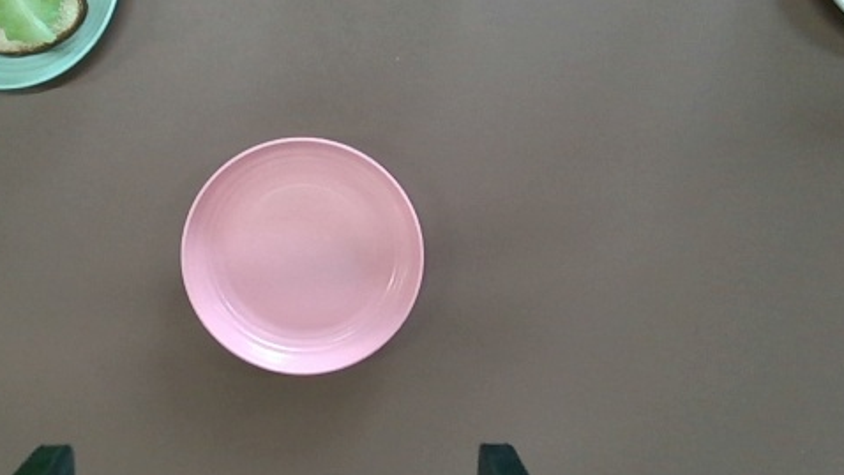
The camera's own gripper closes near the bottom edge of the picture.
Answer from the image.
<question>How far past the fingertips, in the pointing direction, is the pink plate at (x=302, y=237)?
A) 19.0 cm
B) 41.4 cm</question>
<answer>B</answer>
